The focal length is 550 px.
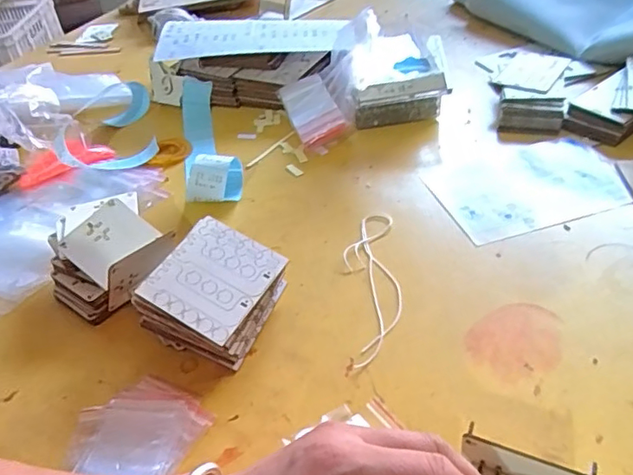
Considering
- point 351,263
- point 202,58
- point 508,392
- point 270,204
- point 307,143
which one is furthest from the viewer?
point 202,58

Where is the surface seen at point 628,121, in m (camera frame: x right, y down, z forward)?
(0.375, -0.139, 0.661)

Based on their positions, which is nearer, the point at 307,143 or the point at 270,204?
the point at 270,204

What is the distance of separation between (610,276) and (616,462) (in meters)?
0.185

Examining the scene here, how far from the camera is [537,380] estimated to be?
429mm

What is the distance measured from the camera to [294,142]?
0.753m

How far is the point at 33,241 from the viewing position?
25.09 inches

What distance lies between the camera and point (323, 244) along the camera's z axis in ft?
1.904

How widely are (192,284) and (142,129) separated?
0.447m

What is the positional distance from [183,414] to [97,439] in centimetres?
6.8

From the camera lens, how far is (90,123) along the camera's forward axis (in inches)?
33.65

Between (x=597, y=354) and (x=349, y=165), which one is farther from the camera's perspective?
(x=349, y=165)

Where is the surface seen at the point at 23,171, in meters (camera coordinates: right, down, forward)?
(-0.393, -0.089, 0.737)

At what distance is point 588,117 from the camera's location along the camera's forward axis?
0.676 meters

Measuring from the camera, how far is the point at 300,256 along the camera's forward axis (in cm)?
57.2

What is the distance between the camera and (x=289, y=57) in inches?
32.75

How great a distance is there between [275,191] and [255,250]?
19.1 centimetres

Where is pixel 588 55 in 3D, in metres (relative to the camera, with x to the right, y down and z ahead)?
(0.402, -0.269, 0.812)

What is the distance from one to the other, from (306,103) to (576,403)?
0.510m

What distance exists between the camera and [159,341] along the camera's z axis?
0.498m

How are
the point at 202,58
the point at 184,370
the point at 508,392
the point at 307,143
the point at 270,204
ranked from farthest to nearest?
the point at 202,58 → the point at 307,143 → the point at 270,204 → the point at 184,370 → the point at 508,392

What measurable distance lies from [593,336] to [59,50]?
114.6cm

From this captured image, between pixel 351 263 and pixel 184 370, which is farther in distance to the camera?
pixel 351 263
